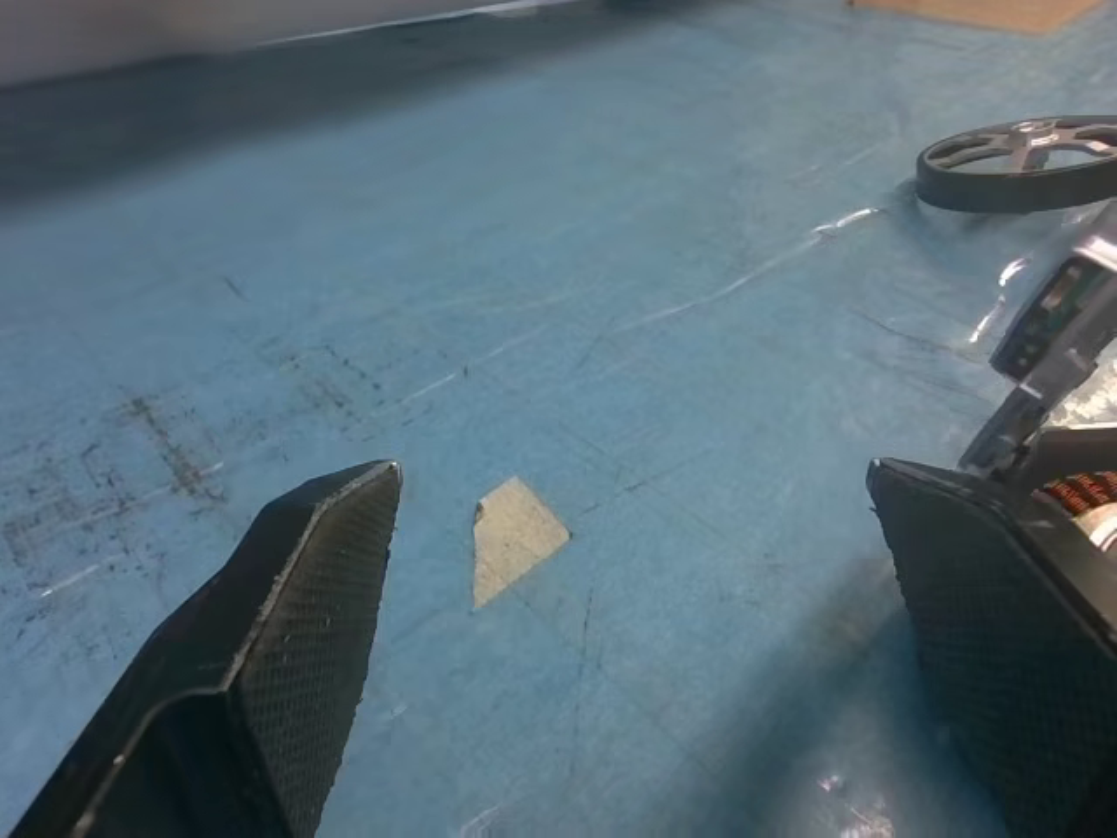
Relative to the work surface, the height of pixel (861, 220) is 0 centimetres.
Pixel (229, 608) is 7 centimetres above the work surface.
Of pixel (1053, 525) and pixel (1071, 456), pixel (1053, 525) is higher.
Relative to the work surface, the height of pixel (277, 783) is 6 centimetres.
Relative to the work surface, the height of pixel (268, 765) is 6 centimetres.
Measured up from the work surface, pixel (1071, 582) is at 7 centimetres.
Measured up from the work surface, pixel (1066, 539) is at 7 centimetres.
